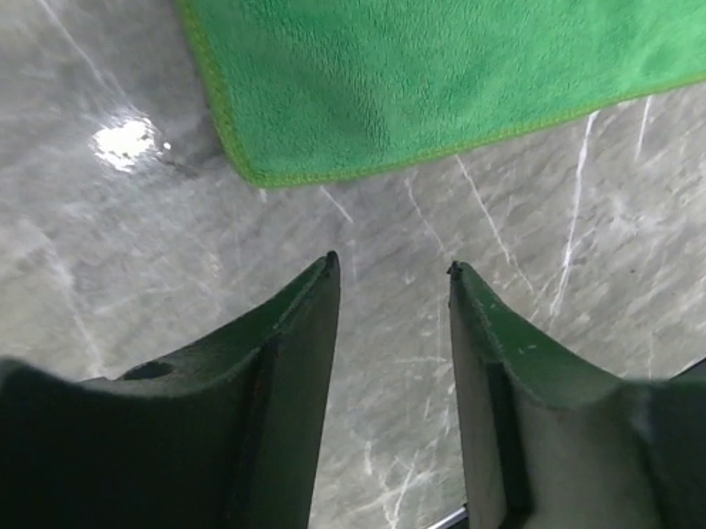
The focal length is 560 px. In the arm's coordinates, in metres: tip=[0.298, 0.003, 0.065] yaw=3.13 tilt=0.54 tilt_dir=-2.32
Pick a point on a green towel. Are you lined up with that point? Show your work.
Green towel: pixel (392, 13)
Where the gripper would land: (341, 184)
Gap right in the picture ≈ 0.018 m
Gap up in the picture ≈ 0.056 m
Picture right, in the arm's axes = (cos(yaw), sin(yaw)) = (cos(3.13), sin(3.13)) = (-1.000, 0.012)
Picture up, in the arm's axes = (-sin(yaw), cos(yaw)) = (-0.012, -1.000)
Move = gap right × picture right + gap up × picture up = 0.018 × (-1.000, 0.012) + 0.056 × (-0.012, -1.000) = (-0.019, -0.056) m
Goal = tip + move = (0.298, 0.003) + (-0.019, -0.056) = (0.279, -0.053) m
Distance to move = √((-0.019)² + (-0.056)²) = 0.059 m
Lined up (within 0.02 m)? 0.059 ≥ 0.02, so no
